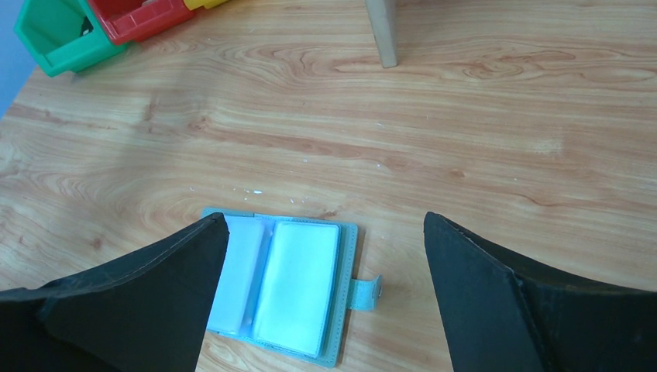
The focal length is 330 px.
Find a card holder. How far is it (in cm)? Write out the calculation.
Location: (288, 290)
Endpoints: (280, 352), (295, 217)
Apparent size = √((295 - 280)² + (352 - 217)²) = 136 px
Actual size ≈ 10.2 cm
Distance = focal length × actual size / apparent size = 330 × 10.2 / 136 = 24.7 cm
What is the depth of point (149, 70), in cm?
44.9
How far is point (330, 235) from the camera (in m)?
0.258
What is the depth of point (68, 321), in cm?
5.9
